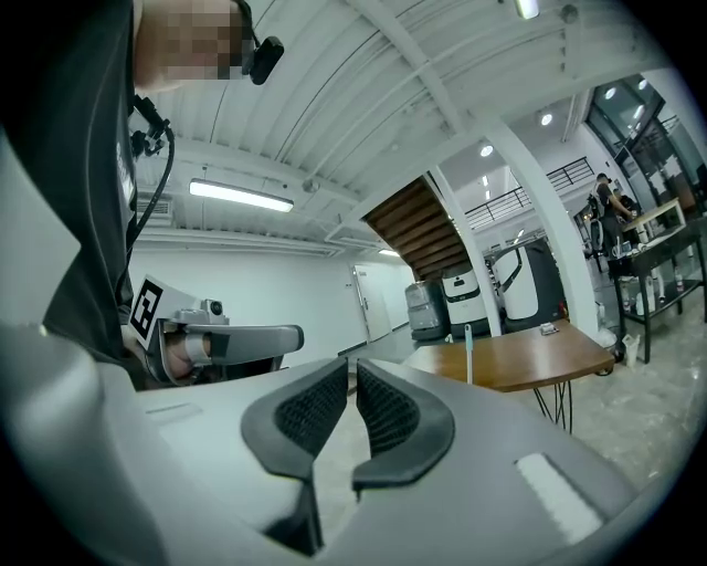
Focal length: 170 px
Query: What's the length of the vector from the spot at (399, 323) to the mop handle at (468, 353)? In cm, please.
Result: 456.2 centimetres
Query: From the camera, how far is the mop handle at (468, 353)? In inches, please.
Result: 19.9 inches.
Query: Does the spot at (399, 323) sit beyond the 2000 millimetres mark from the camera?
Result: yep
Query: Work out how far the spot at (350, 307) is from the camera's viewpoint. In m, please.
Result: It's about 3.801 metres away.
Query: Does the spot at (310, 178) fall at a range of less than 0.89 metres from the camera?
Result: nope
